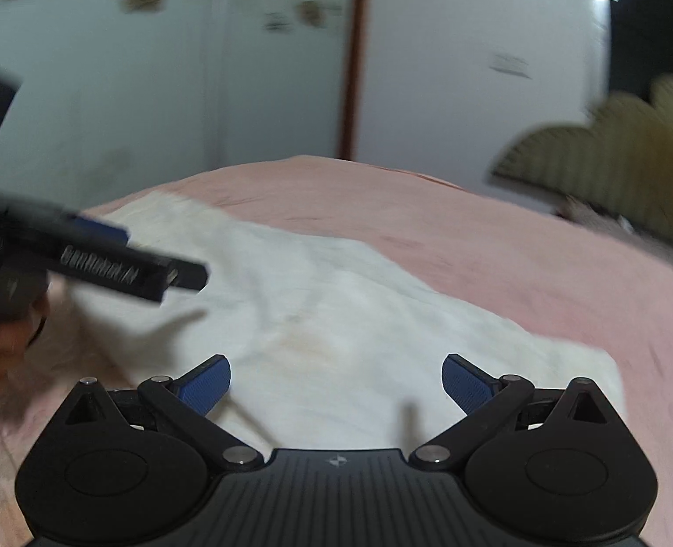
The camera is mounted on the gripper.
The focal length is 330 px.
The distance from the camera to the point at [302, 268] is 28.9 cm.
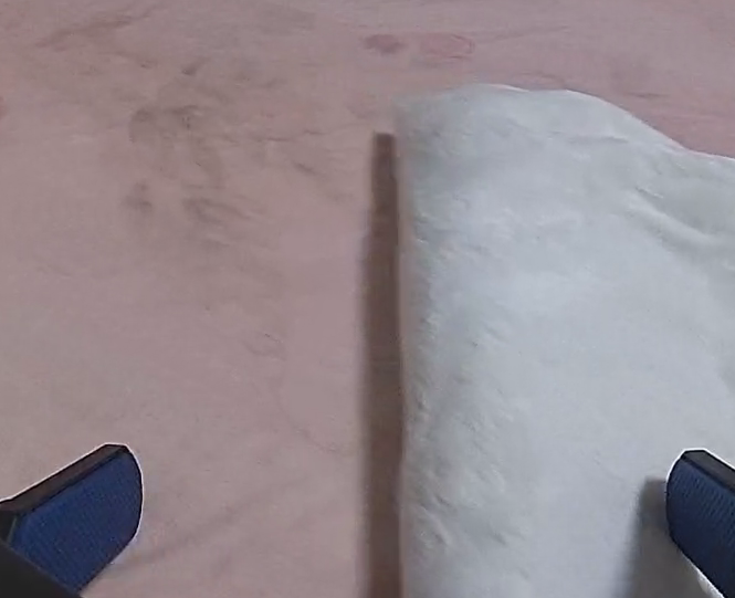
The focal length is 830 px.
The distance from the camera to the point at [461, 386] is 14.9 cm.
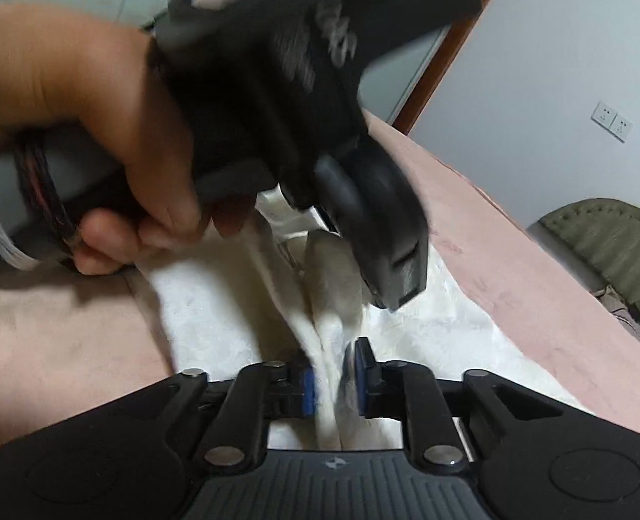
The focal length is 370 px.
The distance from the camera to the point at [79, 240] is 11.2 cm.
